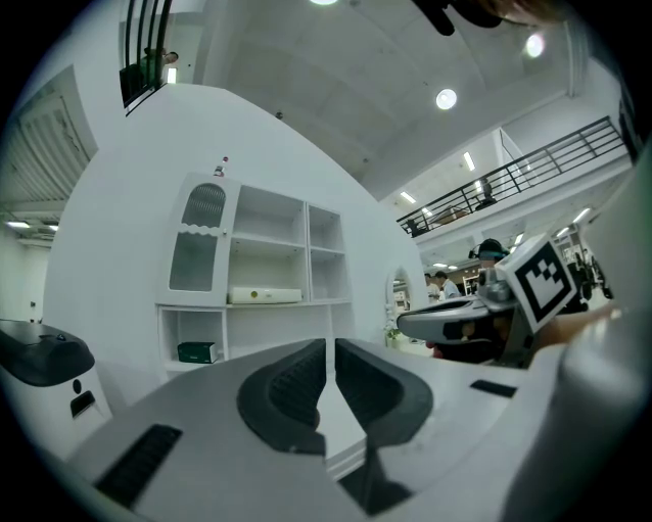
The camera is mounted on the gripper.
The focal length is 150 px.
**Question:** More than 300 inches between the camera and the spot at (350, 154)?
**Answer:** no

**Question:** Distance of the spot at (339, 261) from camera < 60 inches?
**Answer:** yes

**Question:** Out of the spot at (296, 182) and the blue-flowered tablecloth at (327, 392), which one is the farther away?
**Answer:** not in frame

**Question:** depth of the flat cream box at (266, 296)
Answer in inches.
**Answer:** 25.5 inches

